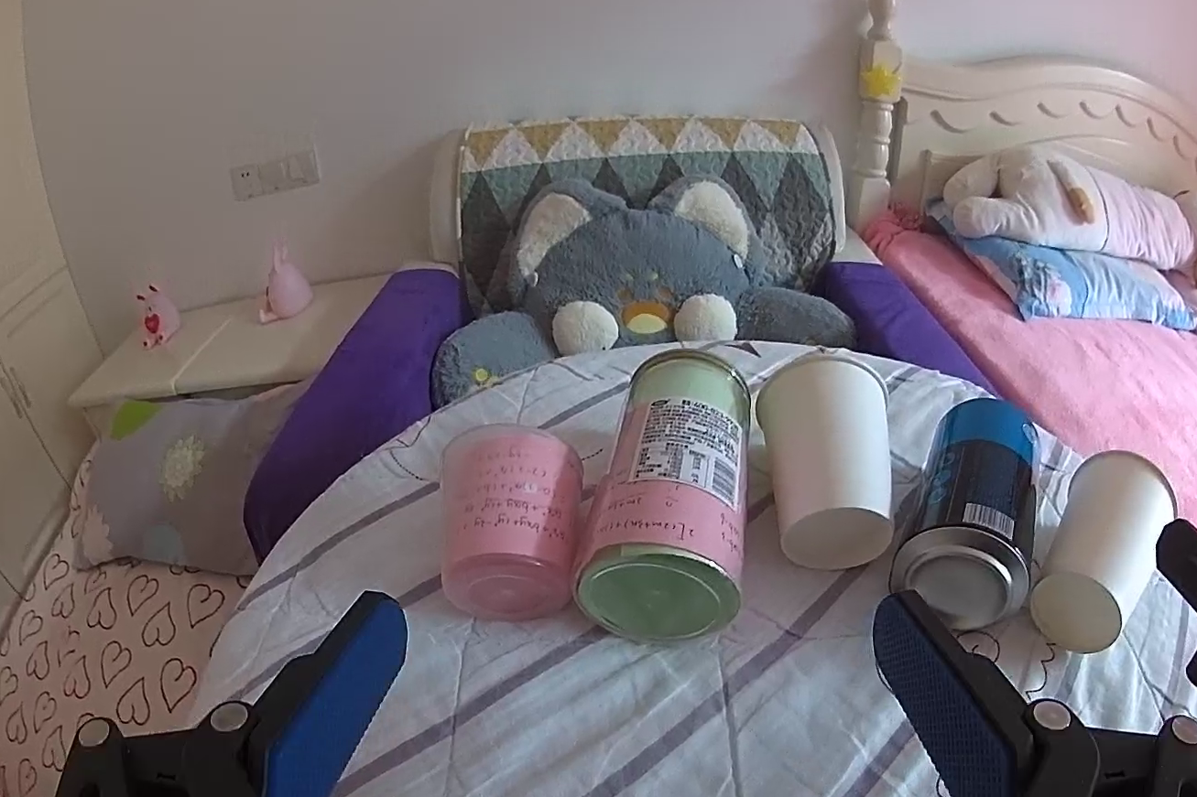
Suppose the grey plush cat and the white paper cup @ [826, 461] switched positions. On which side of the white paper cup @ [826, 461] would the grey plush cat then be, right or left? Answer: Right.
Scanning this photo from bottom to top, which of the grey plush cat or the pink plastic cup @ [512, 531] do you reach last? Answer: The grey plush cat.
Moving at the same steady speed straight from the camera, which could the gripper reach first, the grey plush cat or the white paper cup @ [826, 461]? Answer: The white paper cup.
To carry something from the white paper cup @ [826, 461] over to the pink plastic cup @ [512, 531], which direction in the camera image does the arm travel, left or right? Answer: Left.
